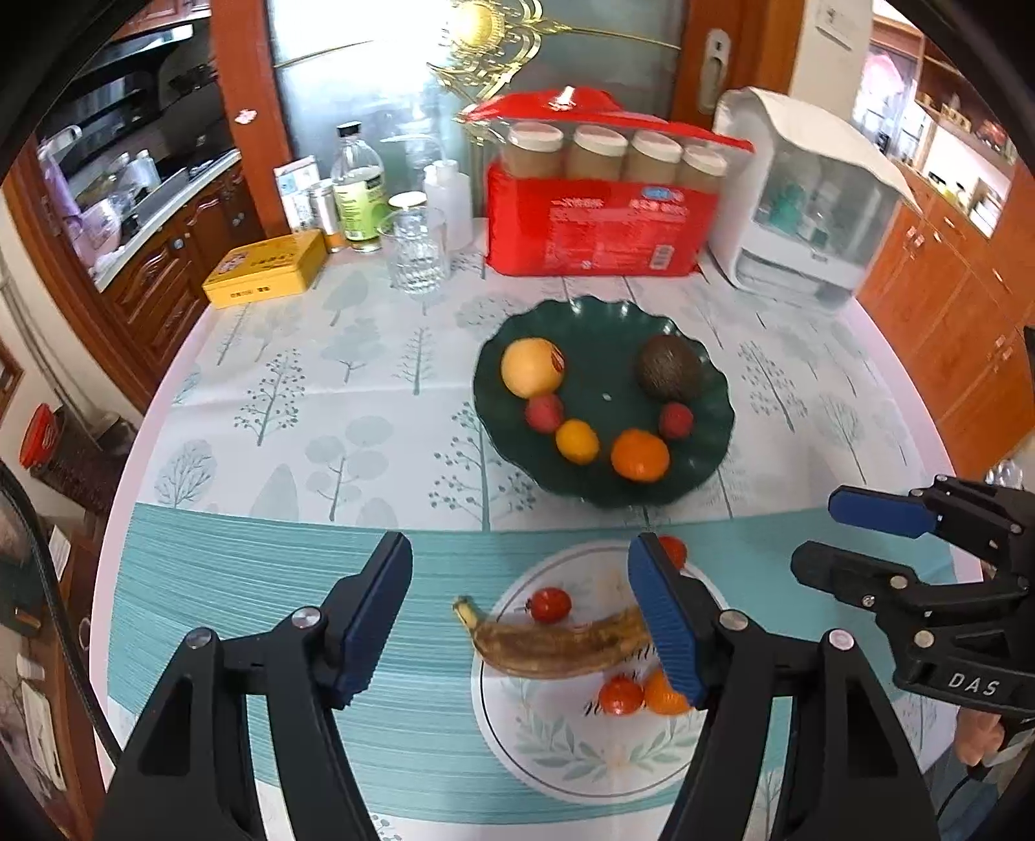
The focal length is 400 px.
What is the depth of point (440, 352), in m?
0.398
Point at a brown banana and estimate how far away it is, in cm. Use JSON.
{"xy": [544, 652], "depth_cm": 22.1}
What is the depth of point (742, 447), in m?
0.342
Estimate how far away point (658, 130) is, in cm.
31.0
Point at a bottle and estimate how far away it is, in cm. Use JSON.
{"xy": [357, 173], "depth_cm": 42.0}
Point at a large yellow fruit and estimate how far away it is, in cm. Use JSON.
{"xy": [533, 363], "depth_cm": 32.6}
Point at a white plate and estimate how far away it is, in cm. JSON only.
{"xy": [548, 731], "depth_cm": 21.8}
